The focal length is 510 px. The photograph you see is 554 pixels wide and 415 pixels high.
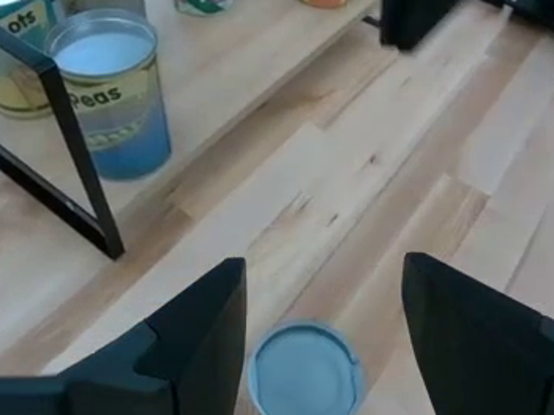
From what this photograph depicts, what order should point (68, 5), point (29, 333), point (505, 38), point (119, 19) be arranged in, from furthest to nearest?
point (505, 38)
point (68, 5)
point (29, 333)
point (119, 19)

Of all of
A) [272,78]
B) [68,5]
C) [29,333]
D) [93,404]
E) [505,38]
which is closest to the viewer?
[93,404]

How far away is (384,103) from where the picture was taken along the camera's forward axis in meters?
0.51

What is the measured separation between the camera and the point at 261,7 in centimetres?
51.8

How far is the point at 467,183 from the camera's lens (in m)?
0.45

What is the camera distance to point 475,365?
2.96 inches

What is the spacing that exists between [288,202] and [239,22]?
19.8 cm

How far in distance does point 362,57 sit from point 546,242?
0.27m

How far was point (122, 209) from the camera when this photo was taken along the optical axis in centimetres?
35.8

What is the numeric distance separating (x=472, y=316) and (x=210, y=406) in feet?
0.13

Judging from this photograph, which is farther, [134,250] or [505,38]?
[505,38]

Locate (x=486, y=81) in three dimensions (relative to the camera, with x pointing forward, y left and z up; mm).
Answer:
(541, -225, 135)

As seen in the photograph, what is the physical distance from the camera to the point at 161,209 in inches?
16.46

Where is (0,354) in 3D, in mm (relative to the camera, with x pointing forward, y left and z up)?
(340, 183, -97)

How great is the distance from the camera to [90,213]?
0.35 meters

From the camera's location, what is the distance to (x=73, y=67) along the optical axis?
11.82 inches

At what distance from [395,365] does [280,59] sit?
28.3 centimetres

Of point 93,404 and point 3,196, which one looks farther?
point 3,196

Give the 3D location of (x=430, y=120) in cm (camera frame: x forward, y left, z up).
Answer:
(49.9, -15.0, 8.5)

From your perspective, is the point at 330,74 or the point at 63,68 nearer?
the point at 63,68

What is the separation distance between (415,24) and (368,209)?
0.20 m

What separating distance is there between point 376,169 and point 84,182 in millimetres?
254

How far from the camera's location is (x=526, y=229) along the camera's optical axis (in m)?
0.43
